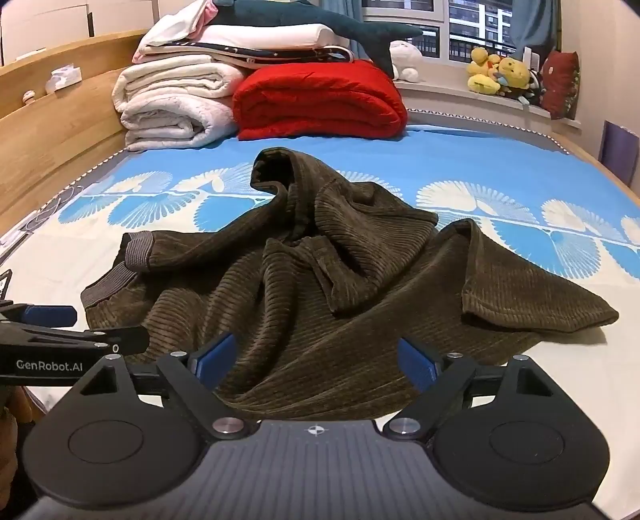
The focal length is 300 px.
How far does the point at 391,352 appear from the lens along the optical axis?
0.971 feet

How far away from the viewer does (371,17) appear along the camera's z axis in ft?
4.997

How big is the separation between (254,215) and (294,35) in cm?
80.6

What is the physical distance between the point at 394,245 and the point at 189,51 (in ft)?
3.507

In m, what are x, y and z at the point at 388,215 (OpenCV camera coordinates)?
(0.111, -0.081, 0.452)

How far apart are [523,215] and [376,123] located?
1.769 ft

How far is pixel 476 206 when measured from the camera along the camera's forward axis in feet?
1.776

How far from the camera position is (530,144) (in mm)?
919

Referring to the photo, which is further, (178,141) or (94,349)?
(178,141)

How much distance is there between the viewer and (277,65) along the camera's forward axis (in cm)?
84.2

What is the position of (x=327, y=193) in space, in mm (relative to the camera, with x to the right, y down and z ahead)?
(15, -105, 413)

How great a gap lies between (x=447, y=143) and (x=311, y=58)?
1.768ft

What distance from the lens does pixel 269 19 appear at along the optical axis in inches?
32.62

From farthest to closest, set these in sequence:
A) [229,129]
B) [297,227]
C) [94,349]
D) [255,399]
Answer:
1. [229,129]
2. [297,227]
3. [255,399]
4. [94,349]

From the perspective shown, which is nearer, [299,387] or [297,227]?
[299,387]

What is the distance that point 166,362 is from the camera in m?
0.083

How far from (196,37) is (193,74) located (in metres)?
0.187

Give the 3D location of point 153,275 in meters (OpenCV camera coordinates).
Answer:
(-0.246, 0.011, 0.399)

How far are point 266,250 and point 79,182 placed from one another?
104.9 centimetres

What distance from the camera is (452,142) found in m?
0.867

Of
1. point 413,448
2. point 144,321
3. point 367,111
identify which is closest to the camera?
point 413,448

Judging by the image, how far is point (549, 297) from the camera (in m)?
0.313
